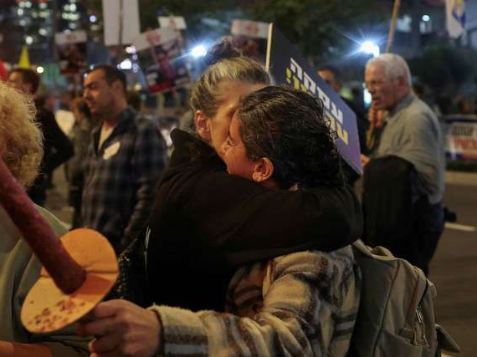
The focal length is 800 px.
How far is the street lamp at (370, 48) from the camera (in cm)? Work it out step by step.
Opposite edges: (359, 45), (380, 51)
Actual span ≈ 20.7 cm
Span in pixels = √((380 - 359)² + (51 - 45)²) = 22 px
Distance from the camera = focal length × actual span / span in pixels = 800 × 20.7 / 22 = 752.7 cm
